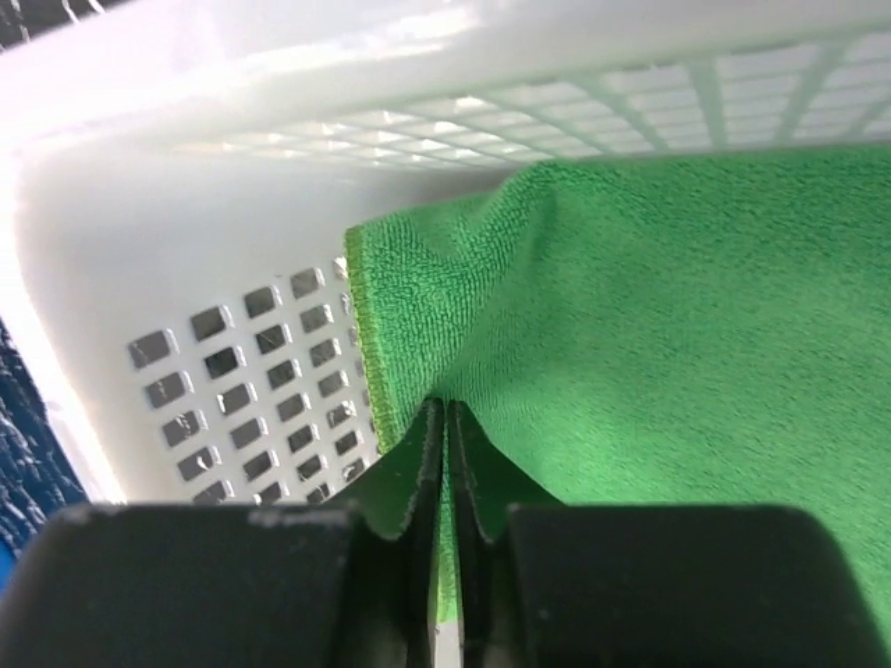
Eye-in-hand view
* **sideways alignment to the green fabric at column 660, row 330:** Right: 2.1 in.
